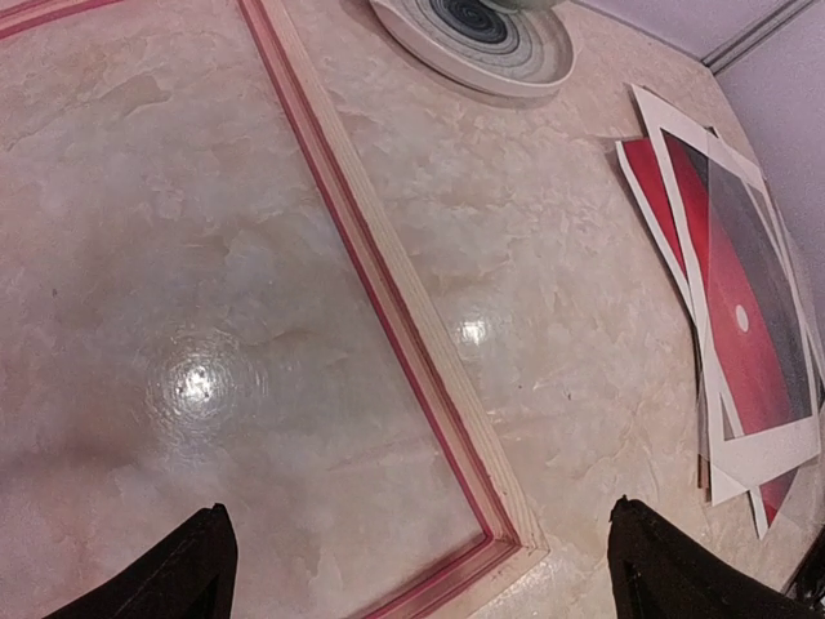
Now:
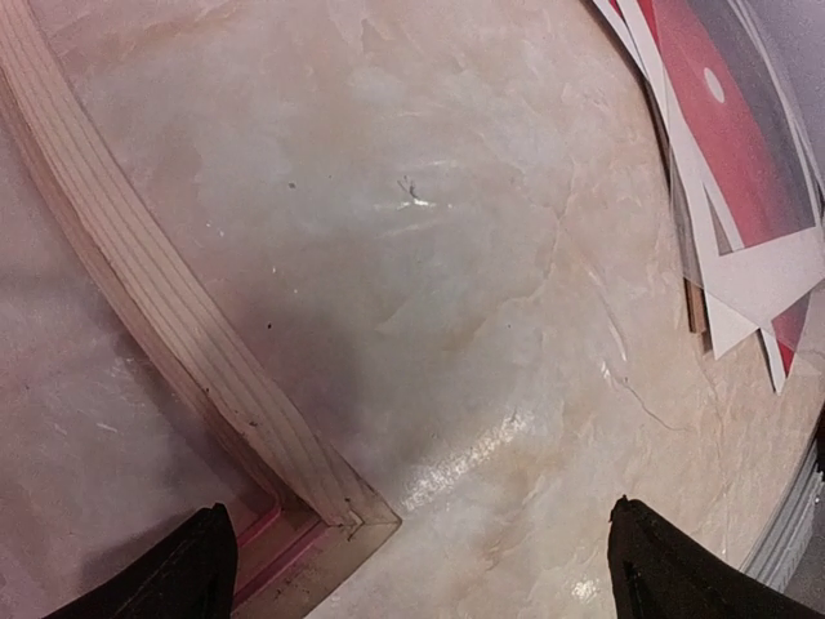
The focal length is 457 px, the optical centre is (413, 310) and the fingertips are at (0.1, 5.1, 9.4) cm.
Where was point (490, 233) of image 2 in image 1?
[600, 421]
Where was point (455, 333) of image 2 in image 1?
[578, 470]
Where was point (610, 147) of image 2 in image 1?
[666, 372]
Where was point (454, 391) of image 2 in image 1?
[574, 500]
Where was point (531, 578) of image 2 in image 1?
[591, 615]
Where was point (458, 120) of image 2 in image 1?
[593, 358]
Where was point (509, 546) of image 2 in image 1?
[583, 592]
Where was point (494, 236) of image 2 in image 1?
[601, 423]
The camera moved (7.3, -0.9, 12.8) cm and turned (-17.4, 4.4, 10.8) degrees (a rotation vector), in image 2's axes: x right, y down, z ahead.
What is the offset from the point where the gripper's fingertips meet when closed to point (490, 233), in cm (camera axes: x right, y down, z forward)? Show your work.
Same point in image 1: (600, 421)
Lens distortion: too large to triangulate
Estimated depth ~ 14.7 cm
Right of the camera = (x - centre x) * depth / focal length = (490 - 413) * 14.7 / 457 = 2.5 cm
Down from the camera = (y - centre y) * depth / focal length = (233 - 310) * 14.7 / 457 = -2.5 cm
From the fingertips = (right, down, depth) - fingertips = (2.5, -2.5, 14.7) - (0.1, 5.1, 9.4) = (2.4, -7.6, 5.3) cm
Is that point where the fingertips would close? no
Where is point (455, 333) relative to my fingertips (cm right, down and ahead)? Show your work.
Same point in image 1: (578, 470)
Lens distortion: too large to triangulate
Estimated depth ~ 13.8 cm
Right of the camera = (x - centre x) * depth / focal length = (455 - 413) * 13.8 / 457 = 1.3 cm
Down from the camera = (y - centre y) * depth / focal length = (333 - 310) * 13.8 / 457 = 0.7 cm
From the fingertips = (right, down, depth) - fingertips = (1.3, 0.7, 13.8) - (0.1, 5.1, 9.4) = (1.2, -4.4, 4.4) cm
Is that point where the fingertips would close? no
